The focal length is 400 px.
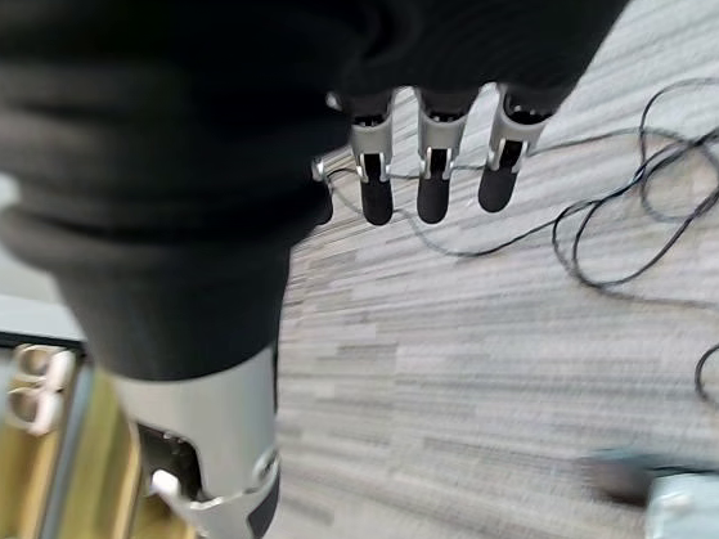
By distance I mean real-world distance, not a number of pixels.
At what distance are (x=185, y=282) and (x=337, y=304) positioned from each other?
942 millimetres

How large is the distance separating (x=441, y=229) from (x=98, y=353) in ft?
2.655

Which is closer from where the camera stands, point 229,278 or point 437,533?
point 229,278

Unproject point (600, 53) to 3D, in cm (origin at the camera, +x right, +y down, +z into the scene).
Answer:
(39.6, -35.4, 70.2)

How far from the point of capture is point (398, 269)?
888 millimetres

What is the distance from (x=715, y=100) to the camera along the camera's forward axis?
567 millimetres

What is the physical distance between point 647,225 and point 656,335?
156 mm

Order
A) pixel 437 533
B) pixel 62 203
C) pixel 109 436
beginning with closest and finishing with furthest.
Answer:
1. pixel 62 203
2. pixel 437 533
3. pixel 109 436

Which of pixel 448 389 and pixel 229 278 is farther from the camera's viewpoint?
pixel 448 389

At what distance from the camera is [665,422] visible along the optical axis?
50.4 centimetres

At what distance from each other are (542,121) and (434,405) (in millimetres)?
683

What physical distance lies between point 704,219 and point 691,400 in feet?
0.771

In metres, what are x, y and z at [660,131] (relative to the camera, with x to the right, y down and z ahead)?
(0.434, -0.197, 0.607)

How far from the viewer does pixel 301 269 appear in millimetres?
1130

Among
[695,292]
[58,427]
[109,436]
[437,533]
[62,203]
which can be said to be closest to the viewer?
[62,203]

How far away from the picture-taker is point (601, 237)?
0.624 m

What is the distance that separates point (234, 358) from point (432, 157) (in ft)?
0.394

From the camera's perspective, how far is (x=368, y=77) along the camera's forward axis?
0.232ft

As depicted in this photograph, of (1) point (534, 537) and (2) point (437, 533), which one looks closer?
(1) point (534, 537)

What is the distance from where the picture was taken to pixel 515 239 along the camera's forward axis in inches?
28.30

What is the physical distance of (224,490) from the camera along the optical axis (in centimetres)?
6.9

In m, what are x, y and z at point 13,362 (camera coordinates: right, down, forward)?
(-0.857, 0.230, 0.986)

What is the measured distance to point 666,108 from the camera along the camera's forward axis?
0.608 m
